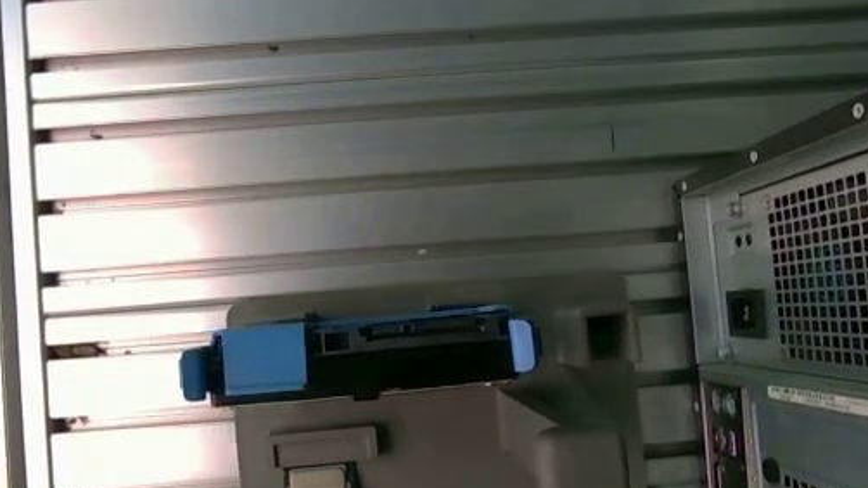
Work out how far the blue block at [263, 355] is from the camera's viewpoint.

I'd estimate 21.7 cm.

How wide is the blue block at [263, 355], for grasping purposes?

Just about 2.6 cm.

